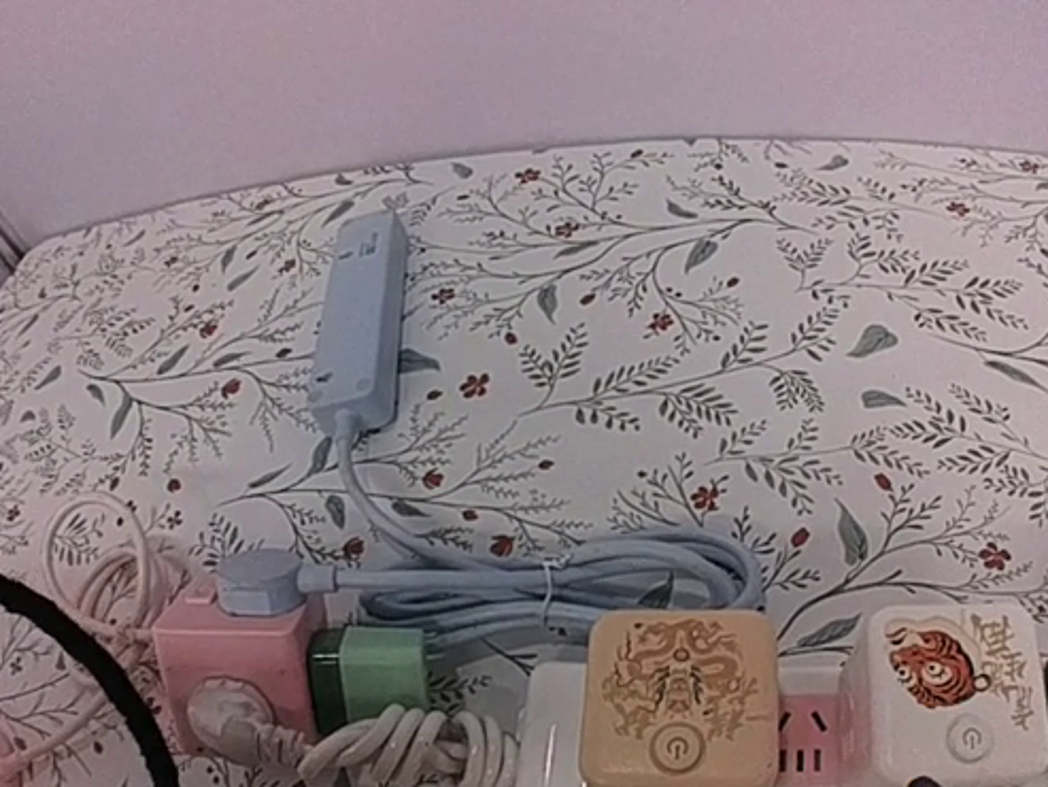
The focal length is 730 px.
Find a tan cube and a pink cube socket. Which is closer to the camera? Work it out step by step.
Tan cube: pixel (679, 702), depth ≈ 19.6 cm
Pink cube socket: pixel (230, 671), depth ≈ 24.2 cm
Comparison: 19.6 < 24.2
Closer: tan cube
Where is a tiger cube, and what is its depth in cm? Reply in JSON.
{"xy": [961, 692], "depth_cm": 18.0}
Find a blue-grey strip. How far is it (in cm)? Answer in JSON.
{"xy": [360, 320], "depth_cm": 39.8}
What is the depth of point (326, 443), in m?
0.392
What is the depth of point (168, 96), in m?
0.496
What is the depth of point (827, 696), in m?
0.243
